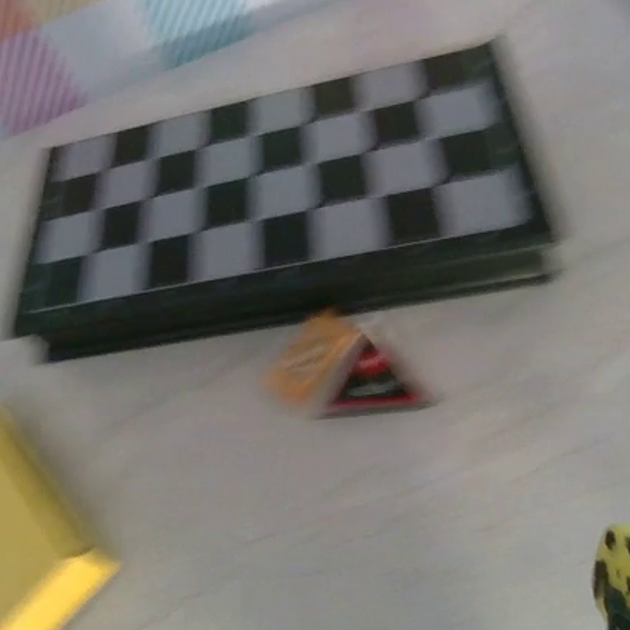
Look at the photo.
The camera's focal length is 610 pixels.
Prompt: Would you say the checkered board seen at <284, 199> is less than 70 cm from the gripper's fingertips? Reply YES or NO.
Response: YES

